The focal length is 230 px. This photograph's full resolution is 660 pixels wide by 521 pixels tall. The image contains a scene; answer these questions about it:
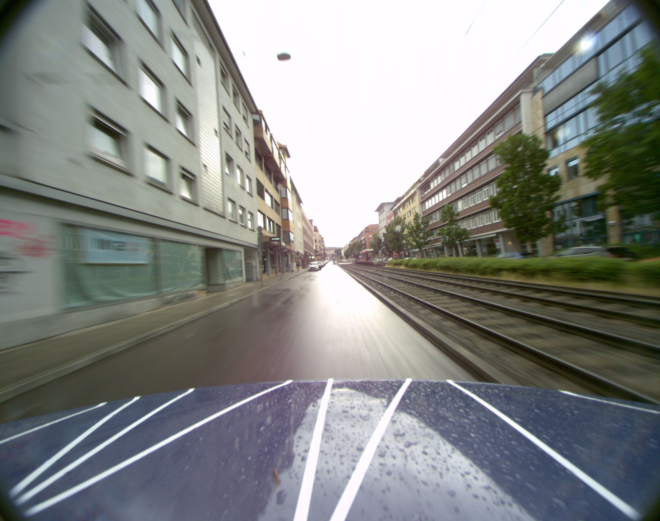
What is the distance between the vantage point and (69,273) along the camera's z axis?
215 inches

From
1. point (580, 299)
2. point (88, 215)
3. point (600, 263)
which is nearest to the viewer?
point (88, 215)

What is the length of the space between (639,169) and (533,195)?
1077 cm

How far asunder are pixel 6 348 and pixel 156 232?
4728 millimetres

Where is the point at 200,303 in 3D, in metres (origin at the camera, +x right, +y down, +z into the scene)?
(-5.40, 1.68, 9.59)

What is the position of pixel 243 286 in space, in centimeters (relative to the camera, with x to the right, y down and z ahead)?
(-593, 156, 1564)

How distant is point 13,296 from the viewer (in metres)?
4.47

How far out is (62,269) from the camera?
534cm

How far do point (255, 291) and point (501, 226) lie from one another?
95.6 ft

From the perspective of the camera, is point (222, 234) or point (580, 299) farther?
point (222, 234)

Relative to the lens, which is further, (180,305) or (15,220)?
(180,305)

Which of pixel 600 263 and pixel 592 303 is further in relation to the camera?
pixel 600 263

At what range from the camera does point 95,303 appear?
19.8 ft

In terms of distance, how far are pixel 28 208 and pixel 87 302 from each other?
2349mm

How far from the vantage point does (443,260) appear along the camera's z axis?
18.5m

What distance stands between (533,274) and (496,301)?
4.64 meters

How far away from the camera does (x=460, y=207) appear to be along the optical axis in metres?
36.2

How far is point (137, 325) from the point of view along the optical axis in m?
6.31

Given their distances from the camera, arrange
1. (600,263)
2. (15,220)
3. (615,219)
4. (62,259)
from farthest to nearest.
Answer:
(615,219), (600,263), (62,259), (15,220)

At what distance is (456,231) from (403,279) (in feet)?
64.8

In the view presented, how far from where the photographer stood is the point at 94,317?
19.3ft

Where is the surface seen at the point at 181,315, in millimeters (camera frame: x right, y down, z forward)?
(-4825, 1689, 7465)

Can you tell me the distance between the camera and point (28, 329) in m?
4.63
